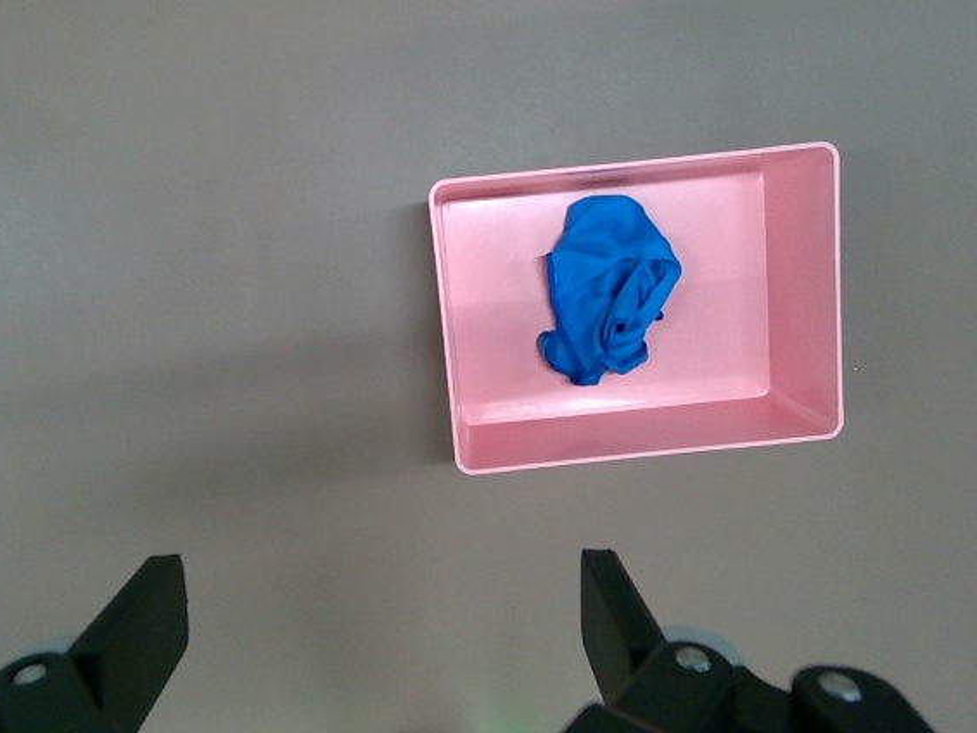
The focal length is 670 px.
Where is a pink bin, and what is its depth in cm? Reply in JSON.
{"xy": [744, 369], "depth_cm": 63.8}
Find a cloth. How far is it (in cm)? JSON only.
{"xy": [614, 270], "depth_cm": 58.7}
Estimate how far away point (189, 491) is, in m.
0.660
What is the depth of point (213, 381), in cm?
64.4
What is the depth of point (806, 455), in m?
0.651
